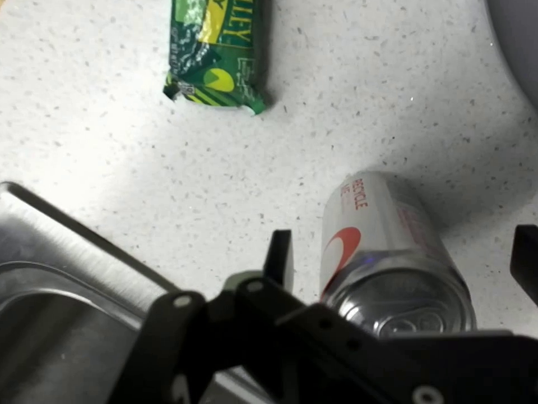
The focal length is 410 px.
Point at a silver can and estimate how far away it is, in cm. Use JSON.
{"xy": [393, 287], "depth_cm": 14.0}
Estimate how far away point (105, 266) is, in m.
0.253
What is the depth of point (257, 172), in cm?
23.3
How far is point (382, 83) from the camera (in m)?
0.216
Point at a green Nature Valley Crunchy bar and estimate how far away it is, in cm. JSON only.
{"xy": [213, 24], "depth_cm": 18.1}
